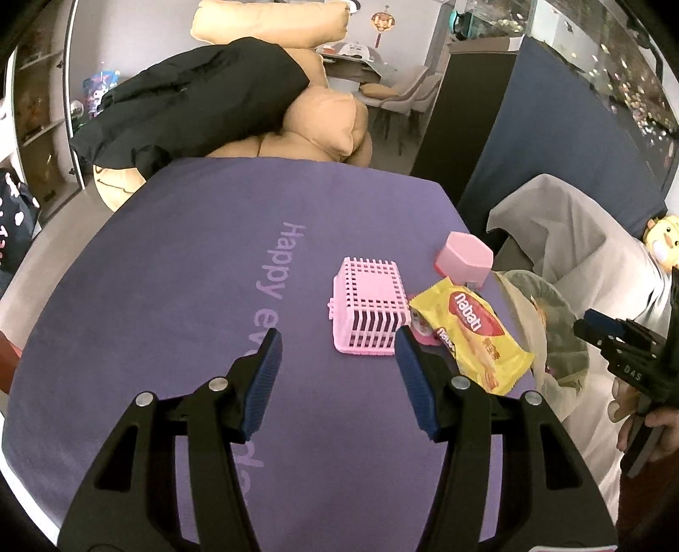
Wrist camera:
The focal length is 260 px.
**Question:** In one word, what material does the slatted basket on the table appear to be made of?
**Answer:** Plastic

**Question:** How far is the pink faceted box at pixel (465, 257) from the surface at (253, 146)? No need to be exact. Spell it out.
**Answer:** Five hundred thirty-four millimetres

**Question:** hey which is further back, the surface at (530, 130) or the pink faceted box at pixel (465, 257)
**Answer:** The surface at (530, 130)

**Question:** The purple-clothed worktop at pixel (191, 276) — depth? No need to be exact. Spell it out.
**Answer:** Two hundred twenty-three millimetres

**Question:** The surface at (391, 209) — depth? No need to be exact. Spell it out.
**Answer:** Three hundred fifty-five millimetres

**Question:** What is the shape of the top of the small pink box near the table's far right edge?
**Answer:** Roughly hexagonal

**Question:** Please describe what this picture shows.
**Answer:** A gripper reaches over a purple-covered table holding a pink basket, a pink faceted box and a yellow snack packet, with a black garment draped over tan cushioned seating behind it and a hand holding another black gripper at the right.

